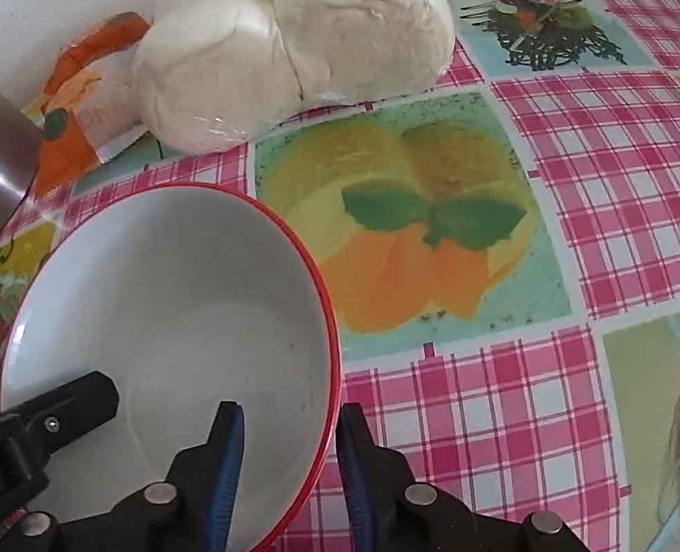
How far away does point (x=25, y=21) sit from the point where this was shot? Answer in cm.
25.5
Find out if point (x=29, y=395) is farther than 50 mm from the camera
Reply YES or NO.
YES
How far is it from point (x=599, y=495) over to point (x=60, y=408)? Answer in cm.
18.2
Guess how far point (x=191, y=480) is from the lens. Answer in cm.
7.5
